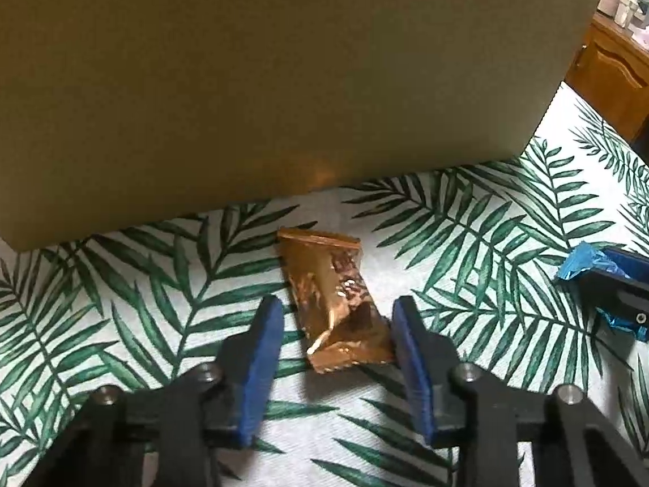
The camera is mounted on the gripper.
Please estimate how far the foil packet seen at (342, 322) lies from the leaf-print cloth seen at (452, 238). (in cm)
7.5 centimeters
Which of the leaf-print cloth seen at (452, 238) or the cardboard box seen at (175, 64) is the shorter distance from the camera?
the cardboard box
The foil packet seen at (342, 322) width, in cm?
2.7 centimeters
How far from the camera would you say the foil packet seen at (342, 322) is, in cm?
11.2 centimeters
